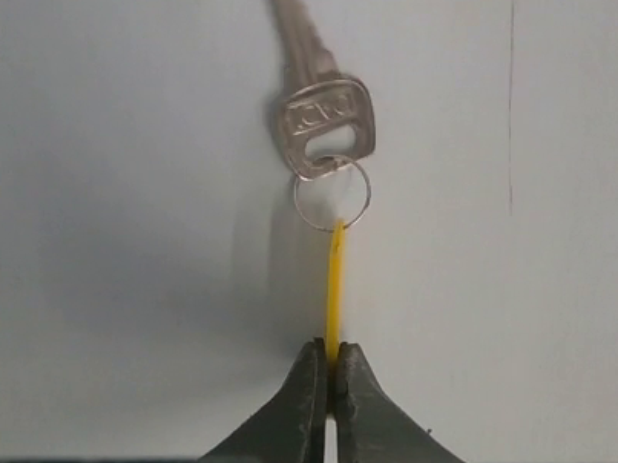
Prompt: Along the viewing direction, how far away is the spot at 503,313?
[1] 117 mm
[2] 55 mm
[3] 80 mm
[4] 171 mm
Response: 4

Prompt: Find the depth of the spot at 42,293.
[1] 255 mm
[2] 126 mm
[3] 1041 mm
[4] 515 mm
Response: 2

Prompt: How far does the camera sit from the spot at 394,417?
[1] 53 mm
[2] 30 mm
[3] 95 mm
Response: 3

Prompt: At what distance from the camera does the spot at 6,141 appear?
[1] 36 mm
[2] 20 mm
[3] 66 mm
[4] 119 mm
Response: 4

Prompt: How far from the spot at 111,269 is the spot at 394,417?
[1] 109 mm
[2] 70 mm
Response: 2

